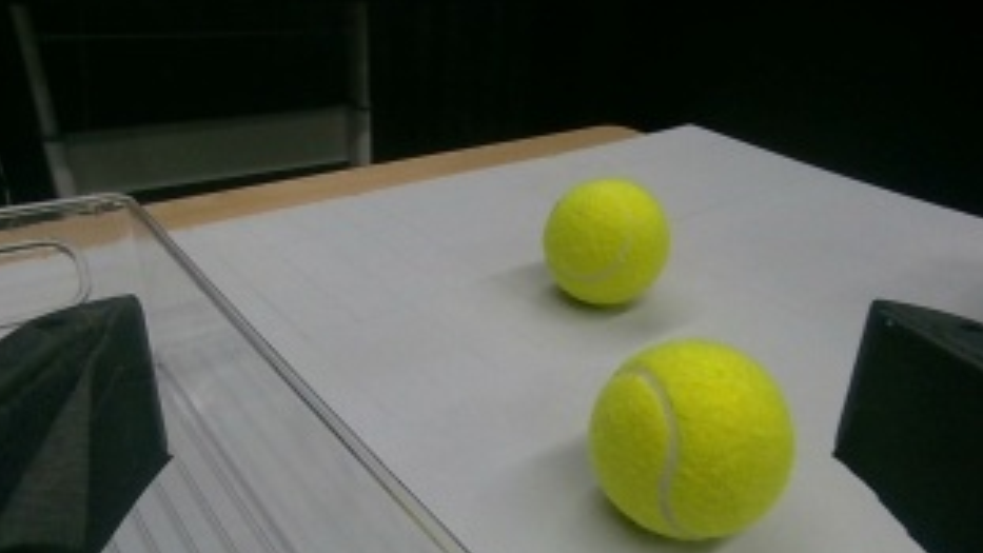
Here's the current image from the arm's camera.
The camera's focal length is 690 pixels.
Does the width of the tennis ball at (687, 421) fall short of 2 inches? (yes/no)
no

Would moving the tennis ball left or right bring it to the horizontal centre of the image?
left

